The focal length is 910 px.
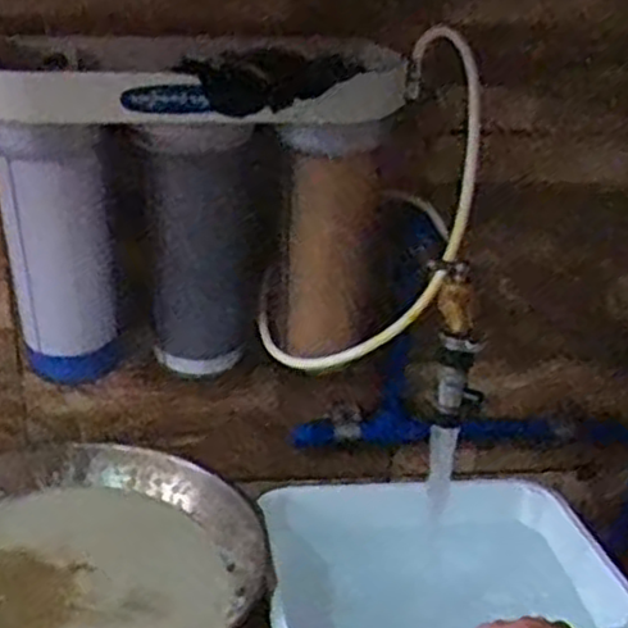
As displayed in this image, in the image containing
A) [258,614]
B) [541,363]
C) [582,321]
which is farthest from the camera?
[541,363]

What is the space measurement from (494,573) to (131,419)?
39.2cm

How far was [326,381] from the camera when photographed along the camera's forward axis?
933 millimetres

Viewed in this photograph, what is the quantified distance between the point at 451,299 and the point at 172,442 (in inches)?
14.79

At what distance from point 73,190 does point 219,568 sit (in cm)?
34.9

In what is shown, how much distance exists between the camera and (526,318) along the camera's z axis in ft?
3.079

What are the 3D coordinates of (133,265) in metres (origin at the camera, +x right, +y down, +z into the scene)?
(-0.158, -0.042, 0.795)

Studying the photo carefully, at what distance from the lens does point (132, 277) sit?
80.1 centimetres

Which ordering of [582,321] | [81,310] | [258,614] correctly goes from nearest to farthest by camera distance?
[258,614] → [81,310] → [582,321]

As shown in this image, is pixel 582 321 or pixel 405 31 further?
pixel 582 321

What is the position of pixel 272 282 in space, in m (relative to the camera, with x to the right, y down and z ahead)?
(-0.037, -0.028, 0.805)

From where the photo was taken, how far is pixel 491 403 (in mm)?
1059

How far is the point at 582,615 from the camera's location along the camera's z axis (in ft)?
2.552

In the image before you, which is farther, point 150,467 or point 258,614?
point 150,467

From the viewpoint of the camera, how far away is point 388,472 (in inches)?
37.48

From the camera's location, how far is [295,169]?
731 millimetres

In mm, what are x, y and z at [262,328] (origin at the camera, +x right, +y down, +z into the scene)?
(-48, 14, 829)

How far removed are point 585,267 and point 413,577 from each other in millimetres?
326

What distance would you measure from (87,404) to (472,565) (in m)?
0.415

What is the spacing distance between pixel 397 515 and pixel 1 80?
20.79 inches

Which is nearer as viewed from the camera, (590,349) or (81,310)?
(81,310)

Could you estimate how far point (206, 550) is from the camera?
808 mm

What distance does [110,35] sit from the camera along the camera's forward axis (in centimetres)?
76.8
